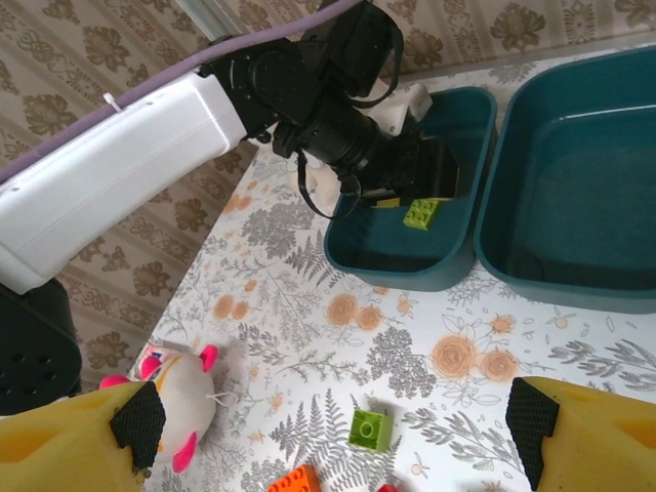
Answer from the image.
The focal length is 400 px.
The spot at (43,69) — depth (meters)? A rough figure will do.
~0.58 m
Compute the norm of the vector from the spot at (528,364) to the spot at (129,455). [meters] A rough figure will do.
~0.34 m
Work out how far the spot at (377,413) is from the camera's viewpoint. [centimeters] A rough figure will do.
~37 cm
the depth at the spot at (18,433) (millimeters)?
~69 mm
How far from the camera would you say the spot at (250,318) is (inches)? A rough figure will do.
~22 in
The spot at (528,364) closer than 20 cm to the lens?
nope
